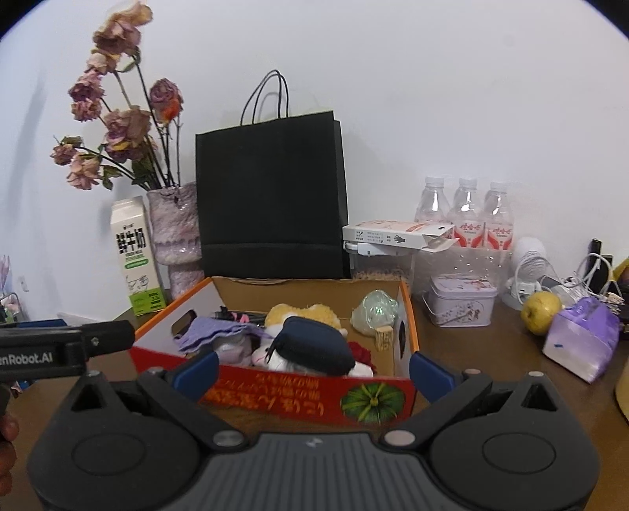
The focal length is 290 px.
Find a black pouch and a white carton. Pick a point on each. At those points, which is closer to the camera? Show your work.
Black pouch: at (309, 343), depth: about 23.2 cm
White carton: at (129, 228), depth: about 46.4 cm
Comparison: 23.2 < 46.4
Answer: black pouch
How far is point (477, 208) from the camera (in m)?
0.45
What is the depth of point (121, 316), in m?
0.52
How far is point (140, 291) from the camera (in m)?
0.51
